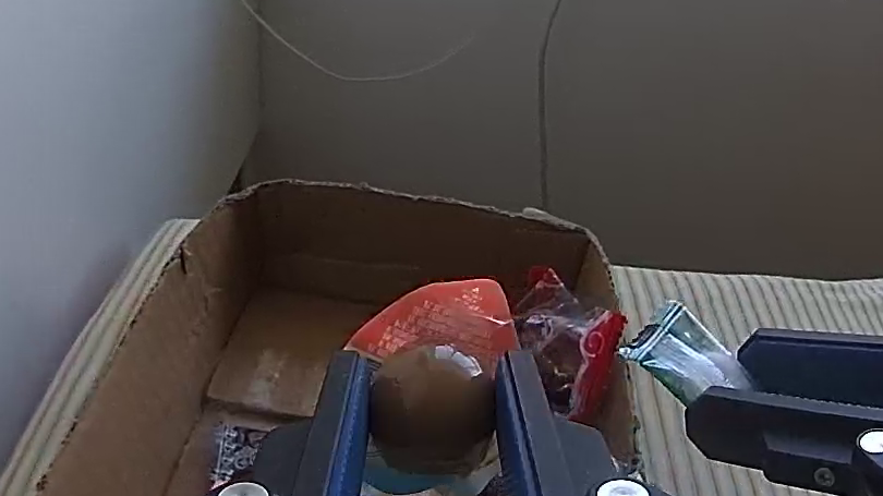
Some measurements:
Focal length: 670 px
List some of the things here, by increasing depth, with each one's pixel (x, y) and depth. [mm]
1. orange plastic package: [471, 316], 132 mm
2. red snack package: [572, 342], 230 mm

